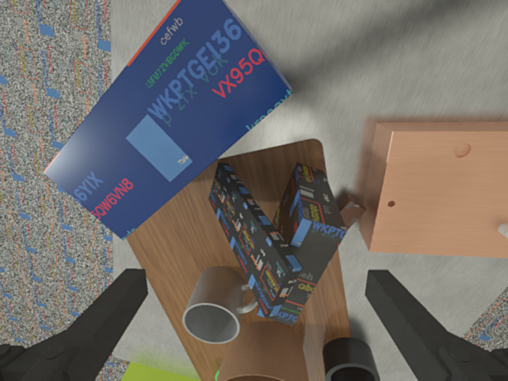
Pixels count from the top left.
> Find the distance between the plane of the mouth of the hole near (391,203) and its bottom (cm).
0.6
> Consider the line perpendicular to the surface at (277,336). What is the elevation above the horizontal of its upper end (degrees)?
8
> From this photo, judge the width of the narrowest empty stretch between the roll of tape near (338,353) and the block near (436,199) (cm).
23.5
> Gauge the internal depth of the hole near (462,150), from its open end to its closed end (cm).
0.3
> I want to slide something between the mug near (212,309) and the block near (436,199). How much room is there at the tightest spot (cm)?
17.3
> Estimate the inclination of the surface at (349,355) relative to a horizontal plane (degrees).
90
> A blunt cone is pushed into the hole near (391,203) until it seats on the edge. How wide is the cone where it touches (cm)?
0.9
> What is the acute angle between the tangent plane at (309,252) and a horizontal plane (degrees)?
0
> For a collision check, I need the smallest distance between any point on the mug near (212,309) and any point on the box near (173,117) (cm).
15.8
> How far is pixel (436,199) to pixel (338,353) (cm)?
33.0
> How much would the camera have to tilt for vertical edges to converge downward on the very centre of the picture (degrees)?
25
